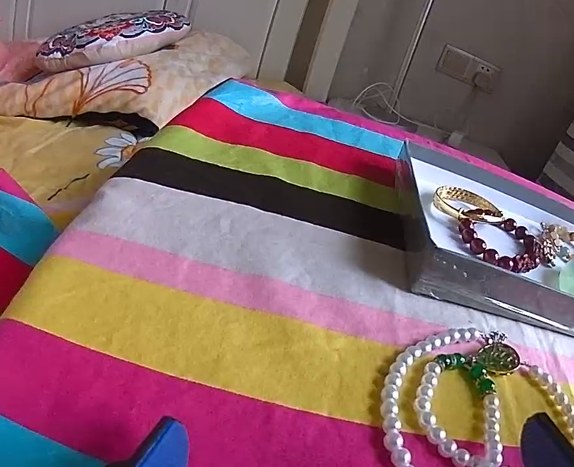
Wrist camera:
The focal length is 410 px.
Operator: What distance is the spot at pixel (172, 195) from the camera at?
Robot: 25.1 cm
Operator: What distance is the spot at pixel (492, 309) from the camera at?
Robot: 21.1 cm
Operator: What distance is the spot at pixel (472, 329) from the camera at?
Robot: 19.3 cm
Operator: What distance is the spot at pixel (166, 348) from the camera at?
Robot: 15.8 cm
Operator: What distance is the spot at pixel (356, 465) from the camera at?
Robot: 12.9 cm
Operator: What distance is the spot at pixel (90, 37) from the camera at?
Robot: 72.0 cm
